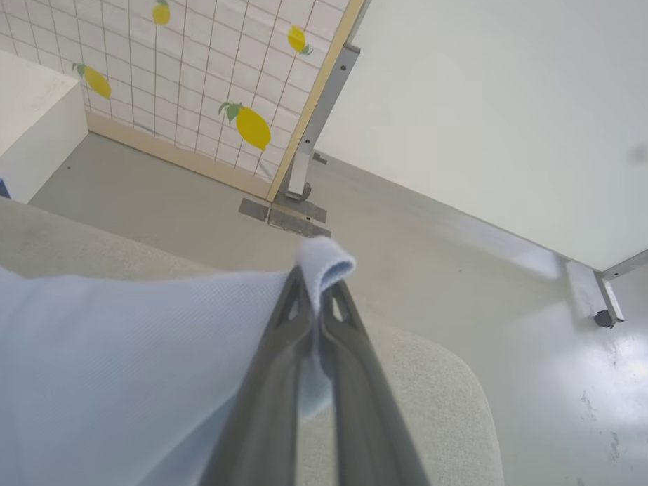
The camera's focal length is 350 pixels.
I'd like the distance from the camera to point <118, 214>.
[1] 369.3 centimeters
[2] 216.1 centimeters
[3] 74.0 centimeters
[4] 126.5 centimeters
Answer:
3
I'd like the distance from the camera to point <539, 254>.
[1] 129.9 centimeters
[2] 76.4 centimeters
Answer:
1
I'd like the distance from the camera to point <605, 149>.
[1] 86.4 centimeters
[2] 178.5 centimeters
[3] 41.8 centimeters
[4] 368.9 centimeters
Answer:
1
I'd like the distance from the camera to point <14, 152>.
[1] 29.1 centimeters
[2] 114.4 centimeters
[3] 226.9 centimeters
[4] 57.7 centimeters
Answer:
4
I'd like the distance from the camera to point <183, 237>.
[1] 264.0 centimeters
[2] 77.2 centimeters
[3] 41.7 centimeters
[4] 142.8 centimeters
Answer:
2
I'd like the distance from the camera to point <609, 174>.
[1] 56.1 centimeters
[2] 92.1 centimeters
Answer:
2
